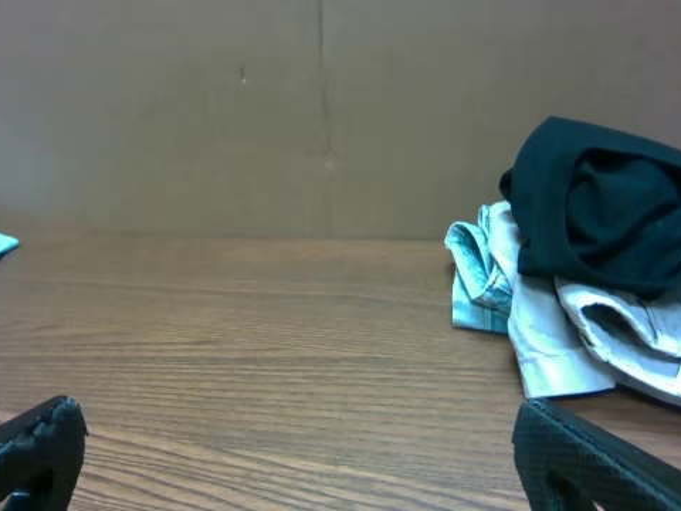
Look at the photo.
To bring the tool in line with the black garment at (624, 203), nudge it right.
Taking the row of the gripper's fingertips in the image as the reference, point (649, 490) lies below it.
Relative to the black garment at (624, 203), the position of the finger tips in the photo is lower.
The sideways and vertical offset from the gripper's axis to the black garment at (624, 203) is 23.6 cm to the right and 3.3 cm down.
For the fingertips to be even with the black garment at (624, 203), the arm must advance 24.6 cm.
